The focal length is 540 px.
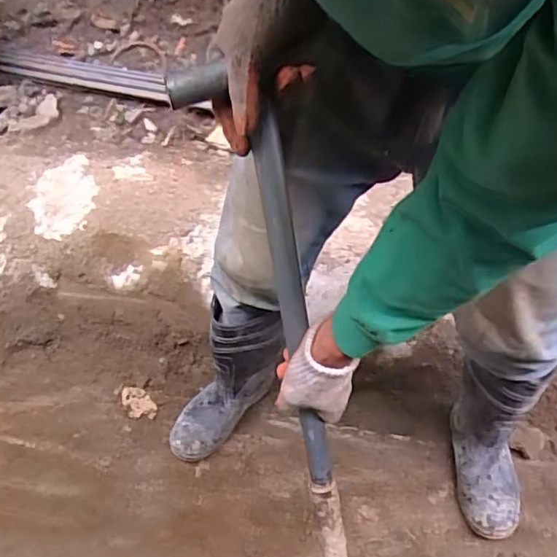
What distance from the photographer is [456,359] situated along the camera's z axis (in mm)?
1188

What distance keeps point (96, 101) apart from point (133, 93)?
0.11 meters

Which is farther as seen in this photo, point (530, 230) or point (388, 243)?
point (388, 243)

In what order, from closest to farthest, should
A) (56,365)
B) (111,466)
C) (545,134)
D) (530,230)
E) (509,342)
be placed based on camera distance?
(545,134) → (530,230) → (509,342) → (111,466) → (56,365)

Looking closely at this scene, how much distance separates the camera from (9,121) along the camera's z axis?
1.49 metres

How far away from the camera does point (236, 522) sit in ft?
3.32

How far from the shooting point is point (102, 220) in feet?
4.22

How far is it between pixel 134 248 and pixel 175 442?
1.542ft

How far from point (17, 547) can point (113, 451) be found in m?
0.26

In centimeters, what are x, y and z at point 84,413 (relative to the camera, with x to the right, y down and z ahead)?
(-43.4, 30.1, 114.6)

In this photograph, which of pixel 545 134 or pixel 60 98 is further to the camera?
pixel 60 98

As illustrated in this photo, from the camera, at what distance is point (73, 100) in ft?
5.17

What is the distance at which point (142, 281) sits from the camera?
1.25m

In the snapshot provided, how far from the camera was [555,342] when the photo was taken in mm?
726

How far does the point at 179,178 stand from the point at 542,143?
1142mm

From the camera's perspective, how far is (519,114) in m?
0.30

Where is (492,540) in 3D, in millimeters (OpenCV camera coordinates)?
(411, 507, 1018)

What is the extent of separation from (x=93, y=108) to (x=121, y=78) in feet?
0.44

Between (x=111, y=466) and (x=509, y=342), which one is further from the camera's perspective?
(x=111, y=466)

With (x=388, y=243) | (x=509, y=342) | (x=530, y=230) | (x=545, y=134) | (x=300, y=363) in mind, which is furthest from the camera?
(x=509, y=342)

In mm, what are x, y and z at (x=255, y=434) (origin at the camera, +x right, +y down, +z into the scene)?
(-51, 339, 1137)

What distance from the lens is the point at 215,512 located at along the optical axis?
3.350ft

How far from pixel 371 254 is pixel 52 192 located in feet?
3.41
